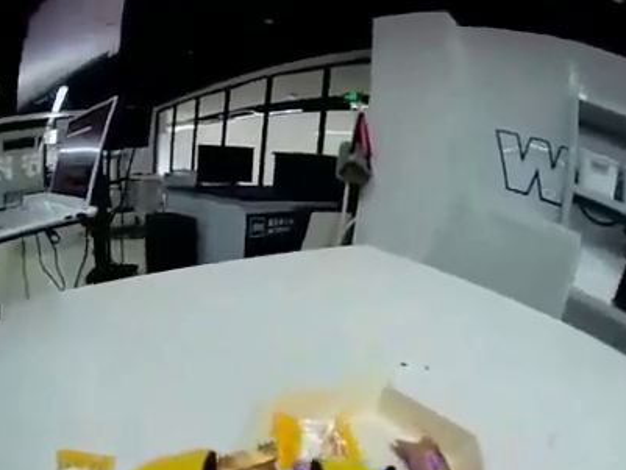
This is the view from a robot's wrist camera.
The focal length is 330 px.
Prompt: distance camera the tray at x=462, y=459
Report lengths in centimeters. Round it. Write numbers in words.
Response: twenty-two centimetres

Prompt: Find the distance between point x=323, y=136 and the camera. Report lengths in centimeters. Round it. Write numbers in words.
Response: three hundred seventy-one centimetres

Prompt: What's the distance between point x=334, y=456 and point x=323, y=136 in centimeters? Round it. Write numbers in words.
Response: three hundred seventy-four centimetres

